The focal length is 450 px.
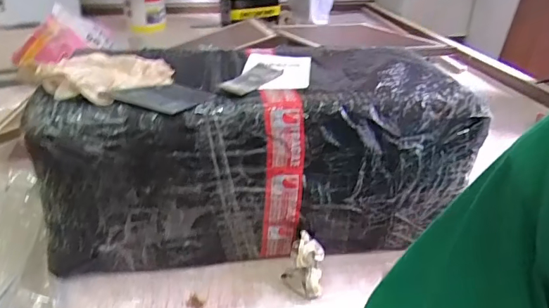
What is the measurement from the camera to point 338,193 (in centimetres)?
59.5

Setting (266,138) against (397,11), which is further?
(397,11)

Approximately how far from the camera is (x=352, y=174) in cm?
58.7

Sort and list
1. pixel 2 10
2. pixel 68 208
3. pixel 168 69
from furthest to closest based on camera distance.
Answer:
pixel 2 10 → pixel 168 69 → pixel 68 208

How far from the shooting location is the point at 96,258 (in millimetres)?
594

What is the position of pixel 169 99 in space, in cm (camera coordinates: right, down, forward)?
(-13.2, -6.8, 56.0)

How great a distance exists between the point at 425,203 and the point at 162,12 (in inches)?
68.07

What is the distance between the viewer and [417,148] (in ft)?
1.915

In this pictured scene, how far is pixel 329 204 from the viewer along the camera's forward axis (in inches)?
23.65

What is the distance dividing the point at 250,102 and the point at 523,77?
43.31 inches

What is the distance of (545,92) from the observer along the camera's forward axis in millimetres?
1198

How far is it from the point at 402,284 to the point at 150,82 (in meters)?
0.448

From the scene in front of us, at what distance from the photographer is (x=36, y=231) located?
0.692m

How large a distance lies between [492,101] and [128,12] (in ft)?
5.165

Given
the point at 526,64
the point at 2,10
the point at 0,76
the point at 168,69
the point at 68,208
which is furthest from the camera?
the point at 2,10

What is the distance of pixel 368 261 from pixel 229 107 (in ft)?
1.022

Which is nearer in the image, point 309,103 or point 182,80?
point 309,103

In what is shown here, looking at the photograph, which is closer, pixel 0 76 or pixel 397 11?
pixel 0 76

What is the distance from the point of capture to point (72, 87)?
1.774 ft

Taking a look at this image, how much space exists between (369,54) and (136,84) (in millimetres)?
374

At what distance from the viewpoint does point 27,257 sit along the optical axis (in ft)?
2.156

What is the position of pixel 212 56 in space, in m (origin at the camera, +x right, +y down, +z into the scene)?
(-0.106, -0.166, 0.759)

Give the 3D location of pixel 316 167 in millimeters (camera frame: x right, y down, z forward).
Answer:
(54, 17, 580)
